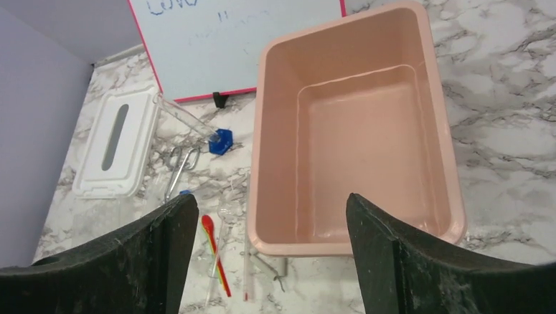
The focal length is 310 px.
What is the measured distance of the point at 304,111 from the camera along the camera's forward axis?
1.724ft

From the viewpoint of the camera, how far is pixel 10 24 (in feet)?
2.585

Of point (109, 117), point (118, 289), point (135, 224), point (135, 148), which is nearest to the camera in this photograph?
point (118, 289)

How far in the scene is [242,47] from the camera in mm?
549

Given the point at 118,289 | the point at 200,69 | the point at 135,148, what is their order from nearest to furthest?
the point at 118,289 < the point at 200,69 < the point at 135,148

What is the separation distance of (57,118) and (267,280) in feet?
2.535

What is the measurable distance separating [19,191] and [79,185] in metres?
0.176

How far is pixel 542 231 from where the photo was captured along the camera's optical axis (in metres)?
0.346

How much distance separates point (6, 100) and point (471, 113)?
99.0cm

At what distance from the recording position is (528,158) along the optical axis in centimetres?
37.8

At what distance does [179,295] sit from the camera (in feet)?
0.410

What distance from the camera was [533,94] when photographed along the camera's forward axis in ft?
1.314

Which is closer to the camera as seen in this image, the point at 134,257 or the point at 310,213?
the point at 134,257

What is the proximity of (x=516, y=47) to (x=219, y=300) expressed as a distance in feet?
1.884

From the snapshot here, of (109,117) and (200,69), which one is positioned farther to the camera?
(109,117)

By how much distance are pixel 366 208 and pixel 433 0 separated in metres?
0.539

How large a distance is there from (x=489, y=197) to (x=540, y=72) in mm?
186

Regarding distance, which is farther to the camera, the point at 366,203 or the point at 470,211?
the point at 470,211

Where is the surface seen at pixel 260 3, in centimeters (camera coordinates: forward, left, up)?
(50.1, 2.8, 24.7)

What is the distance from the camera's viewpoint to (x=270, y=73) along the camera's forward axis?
0.430m

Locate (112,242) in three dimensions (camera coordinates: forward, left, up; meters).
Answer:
(0.088, 0.047, -0.024)

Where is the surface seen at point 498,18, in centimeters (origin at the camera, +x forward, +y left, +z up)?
(45.7, -32.9, 20.7)

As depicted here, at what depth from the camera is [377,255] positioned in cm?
9.9
